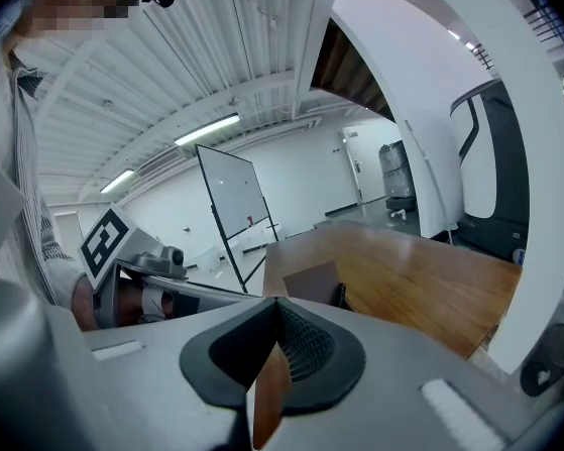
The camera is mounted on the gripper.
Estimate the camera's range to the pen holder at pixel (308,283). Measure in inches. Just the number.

8.3

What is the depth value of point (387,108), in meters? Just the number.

1.951

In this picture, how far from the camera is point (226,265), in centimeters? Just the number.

309.3

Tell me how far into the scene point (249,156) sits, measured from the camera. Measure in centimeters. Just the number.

326.0

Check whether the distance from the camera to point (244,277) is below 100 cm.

No.

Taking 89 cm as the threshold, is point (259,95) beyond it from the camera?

Yes.

